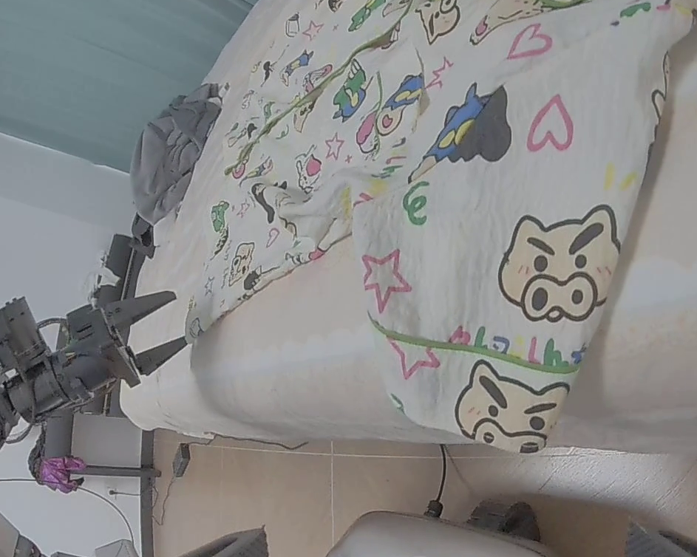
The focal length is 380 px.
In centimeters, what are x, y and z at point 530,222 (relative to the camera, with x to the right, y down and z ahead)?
(6.8, -2.3, 13.5)

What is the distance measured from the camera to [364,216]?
182 millimetres

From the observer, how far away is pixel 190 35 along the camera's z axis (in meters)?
1.743

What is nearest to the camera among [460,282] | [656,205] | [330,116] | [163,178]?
[656,205]

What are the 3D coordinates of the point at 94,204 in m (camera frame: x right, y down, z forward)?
(-1.778, -0.556, 2.523)

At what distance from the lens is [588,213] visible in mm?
117

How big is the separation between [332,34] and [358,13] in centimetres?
4.2

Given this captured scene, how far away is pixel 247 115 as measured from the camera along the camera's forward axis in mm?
572

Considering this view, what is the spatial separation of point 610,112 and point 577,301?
0.071 meters

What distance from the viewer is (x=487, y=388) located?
0.456 feet

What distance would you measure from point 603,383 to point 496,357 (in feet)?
0.143

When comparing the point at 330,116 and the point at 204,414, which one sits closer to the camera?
the point at 330,116

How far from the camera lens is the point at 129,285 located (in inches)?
100.97

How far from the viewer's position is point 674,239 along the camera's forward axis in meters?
0.098

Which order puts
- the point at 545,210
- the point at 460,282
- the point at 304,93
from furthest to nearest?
the point at 304,93
the point at 460,282
the point at 545,210

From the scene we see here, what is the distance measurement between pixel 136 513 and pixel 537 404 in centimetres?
314.0

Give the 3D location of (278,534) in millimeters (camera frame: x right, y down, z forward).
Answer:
(-243, 744, 997)

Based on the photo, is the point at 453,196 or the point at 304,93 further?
the point at 304,93

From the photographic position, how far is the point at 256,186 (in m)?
0.375

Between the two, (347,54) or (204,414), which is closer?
(347,54)

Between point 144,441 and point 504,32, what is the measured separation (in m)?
3.058

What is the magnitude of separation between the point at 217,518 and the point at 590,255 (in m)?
1.737

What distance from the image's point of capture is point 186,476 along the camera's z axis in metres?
1.844
